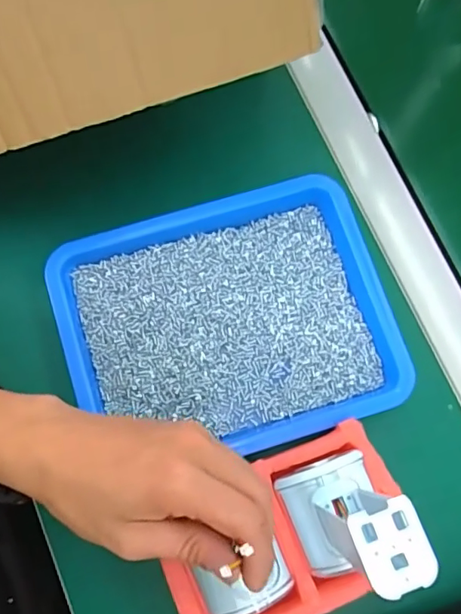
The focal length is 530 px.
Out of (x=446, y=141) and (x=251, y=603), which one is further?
(x=446, y=141)

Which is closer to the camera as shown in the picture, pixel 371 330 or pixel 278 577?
pixel 278 577

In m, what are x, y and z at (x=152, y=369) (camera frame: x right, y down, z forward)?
(-0.054, 0.044, 0.360)

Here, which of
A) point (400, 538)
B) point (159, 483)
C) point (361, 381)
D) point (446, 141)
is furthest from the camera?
point (446, 141)

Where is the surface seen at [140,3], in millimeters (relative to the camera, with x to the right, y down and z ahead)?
(-46, -155, 284)

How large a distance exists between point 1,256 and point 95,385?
0.436 feet

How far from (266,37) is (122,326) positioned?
20.0 cm

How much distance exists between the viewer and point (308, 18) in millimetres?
326

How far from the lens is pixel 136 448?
0.238 meters

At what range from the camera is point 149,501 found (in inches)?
8.88

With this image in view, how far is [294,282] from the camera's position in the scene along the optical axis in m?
0.388

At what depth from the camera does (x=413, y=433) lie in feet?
1.312

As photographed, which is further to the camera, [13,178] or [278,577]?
[13,178]

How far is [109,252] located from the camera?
0.378 metres

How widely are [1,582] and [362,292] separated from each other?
324 millimetres

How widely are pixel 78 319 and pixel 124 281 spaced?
41 mm

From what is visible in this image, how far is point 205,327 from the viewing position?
37.5 centimetres

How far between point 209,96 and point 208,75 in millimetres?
80

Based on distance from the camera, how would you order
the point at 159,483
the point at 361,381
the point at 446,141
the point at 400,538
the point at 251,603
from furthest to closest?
the point at 446,141
the point at 361,381
the point at 251,603
the point at 159,483
the point at 400,538

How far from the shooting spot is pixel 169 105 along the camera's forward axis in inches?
15.45

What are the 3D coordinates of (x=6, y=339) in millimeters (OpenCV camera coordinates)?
(-168, 25, 394)

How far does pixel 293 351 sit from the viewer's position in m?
0.374
